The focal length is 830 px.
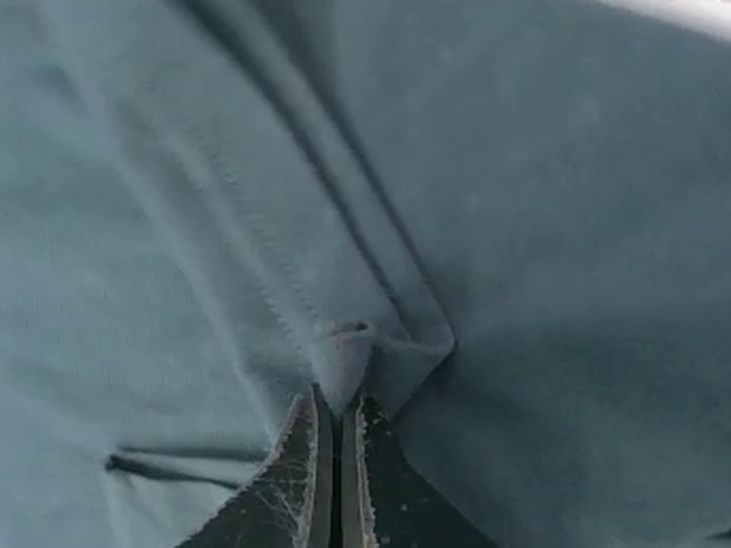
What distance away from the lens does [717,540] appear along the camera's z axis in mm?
148

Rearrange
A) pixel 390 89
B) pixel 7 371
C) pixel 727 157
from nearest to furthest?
pixel 727 157
pixel 390 89
pixel 7 371

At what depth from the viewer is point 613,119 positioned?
14.1 centimetres

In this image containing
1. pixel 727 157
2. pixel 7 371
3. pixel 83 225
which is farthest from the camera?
pixel 7 371

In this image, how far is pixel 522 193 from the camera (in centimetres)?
15.0

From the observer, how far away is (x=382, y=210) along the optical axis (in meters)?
0.16

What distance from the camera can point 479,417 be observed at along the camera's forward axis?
160 millimetres

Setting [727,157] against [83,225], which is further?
[83,225]

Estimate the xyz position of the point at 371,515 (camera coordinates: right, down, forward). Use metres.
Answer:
(0.001, 0.027, 0.091)

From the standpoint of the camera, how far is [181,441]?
0.20 m

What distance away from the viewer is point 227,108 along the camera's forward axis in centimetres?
16.7

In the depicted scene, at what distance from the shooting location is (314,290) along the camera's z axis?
164 millimetres

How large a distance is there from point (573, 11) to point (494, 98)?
0.064 ft

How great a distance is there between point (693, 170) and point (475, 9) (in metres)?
0.05

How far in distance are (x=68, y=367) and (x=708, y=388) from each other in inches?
6.02

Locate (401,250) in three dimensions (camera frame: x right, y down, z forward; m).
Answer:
(0.007, -0.004, 0.159)

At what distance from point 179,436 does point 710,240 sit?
0.13m

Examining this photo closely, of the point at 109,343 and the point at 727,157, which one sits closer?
the point at 727,157

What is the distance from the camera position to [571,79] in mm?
143

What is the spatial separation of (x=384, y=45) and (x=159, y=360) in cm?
9.2

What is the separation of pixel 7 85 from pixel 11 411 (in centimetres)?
9.0

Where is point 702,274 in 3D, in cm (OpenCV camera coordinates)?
(5.7, 0.0, 14.0)

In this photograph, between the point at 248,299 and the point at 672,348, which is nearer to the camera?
the point at 672,348
